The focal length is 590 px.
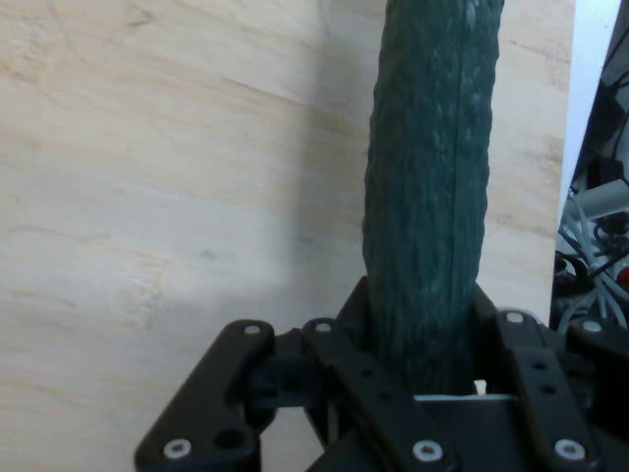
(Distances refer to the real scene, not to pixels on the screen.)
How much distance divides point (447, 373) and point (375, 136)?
0.229ft

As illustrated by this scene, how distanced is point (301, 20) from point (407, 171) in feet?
0.354

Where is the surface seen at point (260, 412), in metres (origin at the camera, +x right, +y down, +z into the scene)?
(-0.013, 0.043, 0.145)

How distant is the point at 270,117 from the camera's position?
22.8 centimetres

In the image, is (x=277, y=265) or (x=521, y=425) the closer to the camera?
(x=521, y=425)

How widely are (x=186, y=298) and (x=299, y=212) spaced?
0.173 ft

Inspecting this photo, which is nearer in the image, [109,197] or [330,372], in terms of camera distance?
[330,372]

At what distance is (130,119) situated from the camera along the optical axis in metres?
0.209

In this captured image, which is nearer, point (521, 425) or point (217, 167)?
point (521, 425)

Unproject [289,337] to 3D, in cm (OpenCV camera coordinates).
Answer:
(-0.7, 2.7, 15.7)

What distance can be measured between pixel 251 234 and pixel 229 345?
7.9cm

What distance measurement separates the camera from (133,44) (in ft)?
0.707

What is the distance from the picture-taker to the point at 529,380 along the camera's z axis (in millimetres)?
115

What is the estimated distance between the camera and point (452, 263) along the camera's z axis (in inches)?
6.39

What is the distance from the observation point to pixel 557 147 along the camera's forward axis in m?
0.273

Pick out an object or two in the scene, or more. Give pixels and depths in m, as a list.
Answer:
- cucumber (428, 206): 0.162 m

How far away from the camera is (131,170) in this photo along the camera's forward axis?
8.10 inches

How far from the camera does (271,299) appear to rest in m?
0.213
